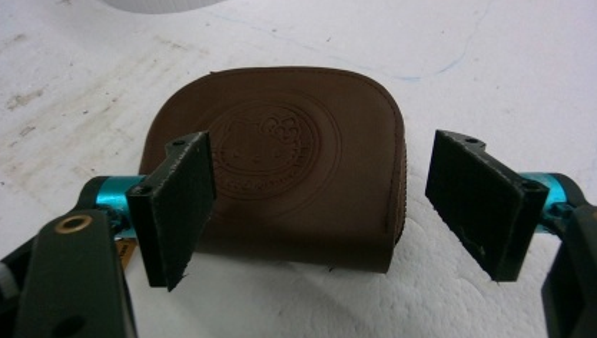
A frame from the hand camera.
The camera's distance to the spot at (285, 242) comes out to 11.0 cm.
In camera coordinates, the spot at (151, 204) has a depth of 6.9 cm.
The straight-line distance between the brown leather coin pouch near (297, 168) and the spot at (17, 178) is 14.9 cm.
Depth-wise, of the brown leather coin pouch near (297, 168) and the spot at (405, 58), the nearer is the brown leather coin pouch near (297, 168).
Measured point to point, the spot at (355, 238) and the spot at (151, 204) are 6.4 cm apart.
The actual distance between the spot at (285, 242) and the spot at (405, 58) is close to 13.2 cm.
